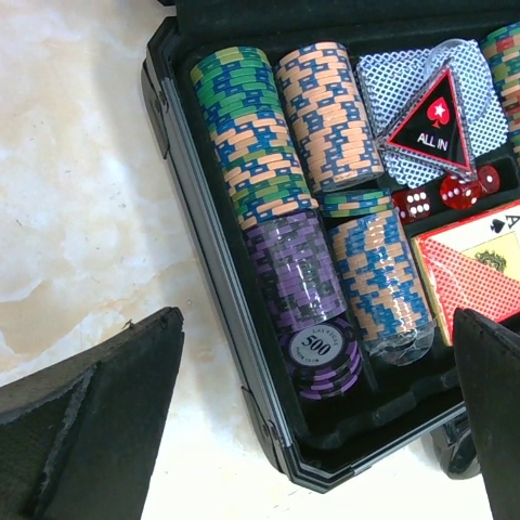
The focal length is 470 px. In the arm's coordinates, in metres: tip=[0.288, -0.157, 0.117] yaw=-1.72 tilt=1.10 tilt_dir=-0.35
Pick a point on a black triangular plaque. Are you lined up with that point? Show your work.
Black triangular plaque: at (428, 134)
Where the gripper would land if lowered straight down: (265, 327)
Offset right in the picture ≈ 0.093 m
Offset up in the picture ≈ 0.109 m
Picture right, in the arm's axes = (cos(yaw), sin(yaw)) = (cos(-1.72), sin(-1.72)) = (-0.149, -0.989)
Picture up, in the arm's axes = (-sin(yaw), cos(yaw)) = (0.989, -0.149)
Move = offset right * picture right + offset up * picture up = 0.093 * (-0.149, -0.989) + 0.109 * (0.989, -0.149) = (0.094, -0.108) m
Target = tip + move = (0.288, -0.157) + (0.094, -0.108) = (0.382, -0.265) m
Distance to move = sqrt(0.094^2 + (-0.108)^2) = 0.143 m
Lined up (within 0.02 m)? 0.143 >= 0.02, so no
